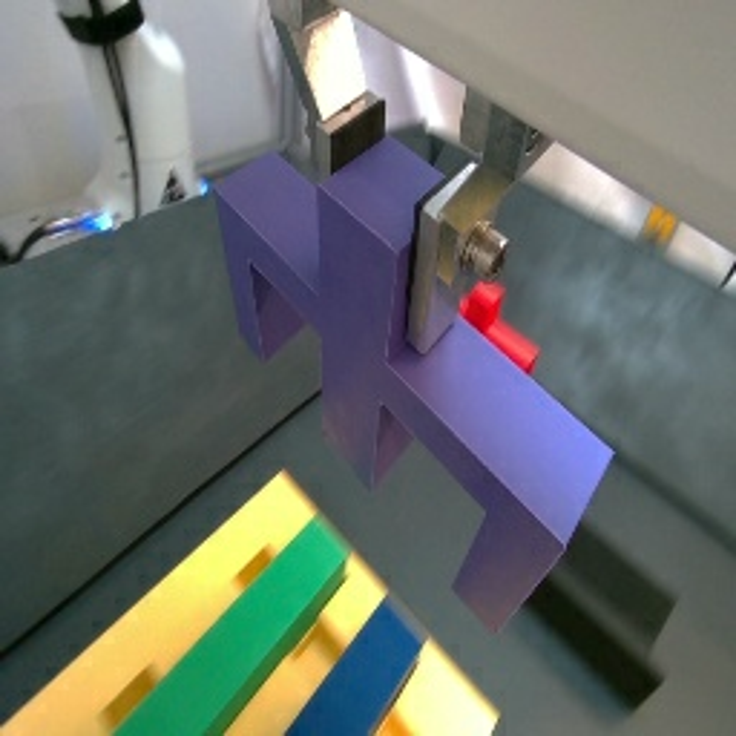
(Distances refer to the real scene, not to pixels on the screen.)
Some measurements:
| point-to-point distance pixel column 556, row 303–pixel column 33, row 380 | 61 centimeters. |
| measured depth of pixel column 556, row 303 | 62 centimeters. |
| deeper object, pixel column 426, row 251 vs pixel column 90, row 378 | Pixel column 90, row 378. |
| pixel column 242, row 539 → pixel column 90, row 378 length | 17 centimeters. |
| camera depth of pixel column 41, row 375 | 37 centimeters. |
| spatial distance pixel column 84, row 452 to pixel column 41, row 375 | 6 centimeters. |
